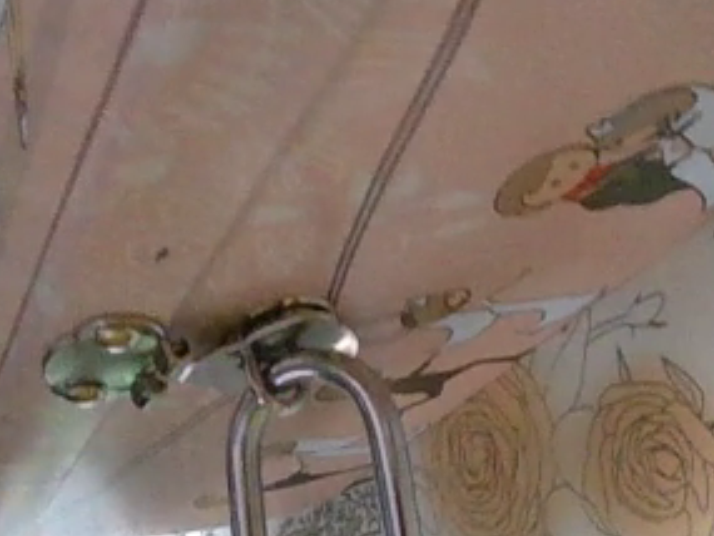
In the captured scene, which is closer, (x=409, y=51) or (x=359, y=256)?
(x=409, y=51)

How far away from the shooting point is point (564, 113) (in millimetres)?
99

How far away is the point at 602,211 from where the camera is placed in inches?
4.79

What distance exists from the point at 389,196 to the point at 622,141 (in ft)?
0.087

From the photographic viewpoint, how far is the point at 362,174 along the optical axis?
0.099m

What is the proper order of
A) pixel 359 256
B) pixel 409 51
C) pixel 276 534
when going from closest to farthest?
pixel 409 51, pixel 359 256, pixel 276 534

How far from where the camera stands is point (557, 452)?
0.159 meters

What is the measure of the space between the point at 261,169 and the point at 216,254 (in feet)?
0.049

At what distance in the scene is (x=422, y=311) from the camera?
0.134 m

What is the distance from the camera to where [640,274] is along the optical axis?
0.469 ft

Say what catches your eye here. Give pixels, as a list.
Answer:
- small hasp ring [299,341]

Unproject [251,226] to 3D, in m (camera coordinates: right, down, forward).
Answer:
(-0.011, -0.004, 0.102)

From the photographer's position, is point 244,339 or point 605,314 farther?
point 605,314

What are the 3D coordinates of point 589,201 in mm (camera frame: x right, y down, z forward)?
(28, -8, 118)

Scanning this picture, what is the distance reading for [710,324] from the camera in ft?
0.432

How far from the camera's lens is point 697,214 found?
0.421ft

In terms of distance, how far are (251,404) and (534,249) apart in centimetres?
4.1
